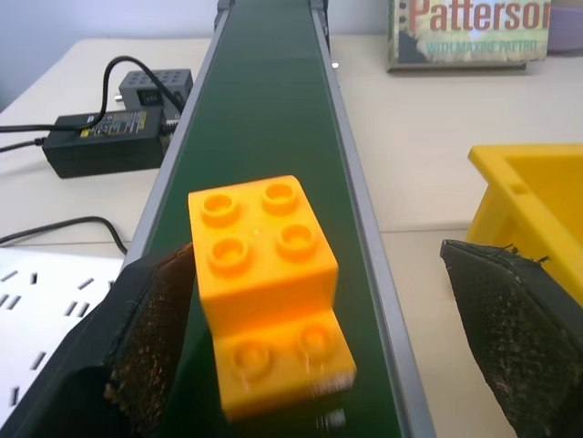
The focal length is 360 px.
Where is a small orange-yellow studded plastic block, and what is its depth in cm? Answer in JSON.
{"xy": [267, 289], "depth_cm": 8.1}
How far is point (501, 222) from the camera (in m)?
0.15
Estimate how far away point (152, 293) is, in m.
0.07
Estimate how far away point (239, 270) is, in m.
0.08
